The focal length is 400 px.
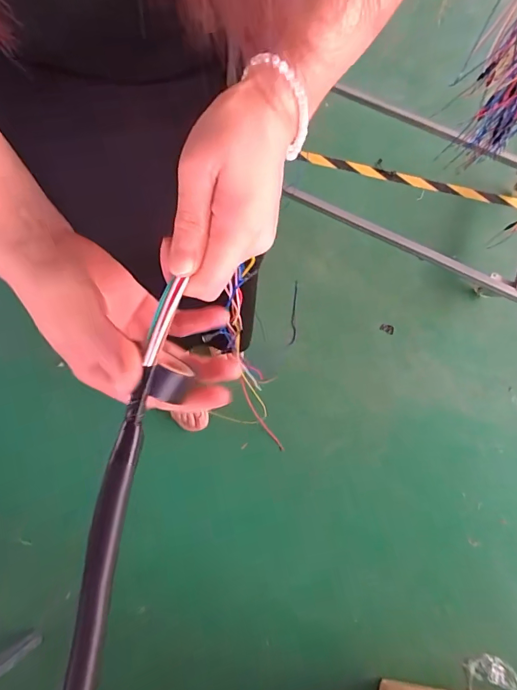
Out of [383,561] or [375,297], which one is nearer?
[383,561]

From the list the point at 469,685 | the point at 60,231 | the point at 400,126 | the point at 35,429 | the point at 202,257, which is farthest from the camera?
the point at 35,429

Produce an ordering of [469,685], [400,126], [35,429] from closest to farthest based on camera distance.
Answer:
1. [469,685]
2. [400,126]
3. [35,429]

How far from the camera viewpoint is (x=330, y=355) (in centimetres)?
116.5

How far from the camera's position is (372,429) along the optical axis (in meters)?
1.116

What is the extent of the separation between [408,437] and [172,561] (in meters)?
0.706

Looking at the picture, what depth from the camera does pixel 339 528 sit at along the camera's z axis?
105.3 centimetres

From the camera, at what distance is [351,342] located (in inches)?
45.91

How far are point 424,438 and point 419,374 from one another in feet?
0.580

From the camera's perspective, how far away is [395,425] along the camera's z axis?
1114 mm

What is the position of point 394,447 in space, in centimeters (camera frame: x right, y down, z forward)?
(37.4, 27.9, 110.0)

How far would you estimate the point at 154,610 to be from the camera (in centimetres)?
99.1

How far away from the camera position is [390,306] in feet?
3.832

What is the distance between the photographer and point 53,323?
23.1 centimetres

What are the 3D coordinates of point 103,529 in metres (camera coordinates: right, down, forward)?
(-0.074, 0.087, 0.194)

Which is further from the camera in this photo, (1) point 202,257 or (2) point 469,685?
(2) point 469,685

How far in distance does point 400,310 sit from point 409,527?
1.925ft

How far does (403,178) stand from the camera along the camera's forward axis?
135.7 centimetres

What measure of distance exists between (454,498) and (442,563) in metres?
0.159

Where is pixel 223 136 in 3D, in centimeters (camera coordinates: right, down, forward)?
(-1.8, -11.0, 20.7)

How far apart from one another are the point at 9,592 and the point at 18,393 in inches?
42.30

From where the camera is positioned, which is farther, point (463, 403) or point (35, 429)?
point (35, 429)

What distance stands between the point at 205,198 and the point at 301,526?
1.040 m
